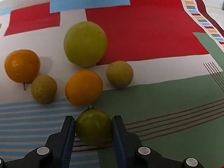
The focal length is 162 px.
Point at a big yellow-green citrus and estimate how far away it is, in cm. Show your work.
Position in the image: (85, 43)
Edges: (73, 63), (96, 23)
Size in pixels = √((96 − 73)² + (63 − 23)²) = 46 px
True size ≈ 4.9 cm
Depth = focal length × true size / size in pixels = 162 × 4.9 / 46 = 17.3 cm
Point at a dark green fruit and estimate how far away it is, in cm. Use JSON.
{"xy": [93, 126], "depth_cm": 10.7}
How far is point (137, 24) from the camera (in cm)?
24.5
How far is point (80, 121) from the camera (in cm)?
11.1
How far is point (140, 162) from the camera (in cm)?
6.8
